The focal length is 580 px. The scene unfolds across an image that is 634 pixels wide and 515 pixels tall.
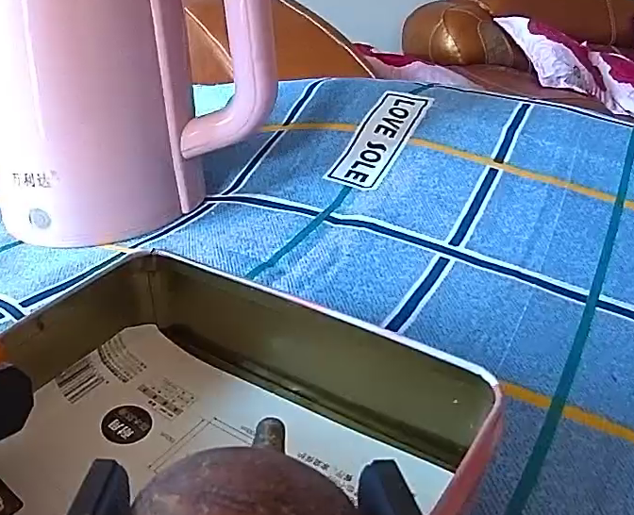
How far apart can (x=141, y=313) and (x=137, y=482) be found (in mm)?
79

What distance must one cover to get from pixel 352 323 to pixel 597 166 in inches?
9.05

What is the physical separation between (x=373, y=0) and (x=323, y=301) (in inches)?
94.39

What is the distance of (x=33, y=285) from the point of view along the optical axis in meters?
0.276

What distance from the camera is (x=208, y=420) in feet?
0.664

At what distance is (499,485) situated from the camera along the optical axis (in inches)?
6.97

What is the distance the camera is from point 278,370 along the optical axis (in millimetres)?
216

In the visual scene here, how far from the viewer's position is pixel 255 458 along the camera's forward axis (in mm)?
98

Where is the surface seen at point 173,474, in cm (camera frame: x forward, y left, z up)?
(9.7, 2.5, -3.9)

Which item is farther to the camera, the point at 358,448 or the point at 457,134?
the point at 457,134

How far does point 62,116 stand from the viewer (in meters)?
0.293

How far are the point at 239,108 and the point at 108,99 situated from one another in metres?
0.073

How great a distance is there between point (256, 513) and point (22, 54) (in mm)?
290

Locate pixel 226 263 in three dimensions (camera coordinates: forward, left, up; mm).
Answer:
(300, 47, -3)

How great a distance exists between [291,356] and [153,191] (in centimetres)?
17.3

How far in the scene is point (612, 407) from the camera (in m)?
0.206

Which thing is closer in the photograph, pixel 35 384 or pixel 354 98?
pixel 35 384

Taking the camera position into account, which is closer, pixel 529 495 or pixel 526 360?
pixel 529 495

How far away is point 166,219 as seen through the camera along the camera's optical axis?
34.7cm

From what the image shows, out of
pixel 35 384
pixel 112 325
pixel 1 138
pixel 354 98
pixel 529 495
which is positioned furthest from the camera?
pixel 354 98

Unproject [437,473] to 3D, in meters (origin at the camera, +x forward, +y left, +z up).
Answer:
(0.177, -0.041, -0.069)

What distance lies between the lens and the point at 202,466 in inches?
3.79

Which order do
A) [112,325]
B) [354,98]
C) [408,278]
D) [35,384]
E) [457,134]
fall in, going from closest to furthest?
1. [35,384]
2. [112,325]
3. [408,278]
4. [457,134]
5. [354,98]
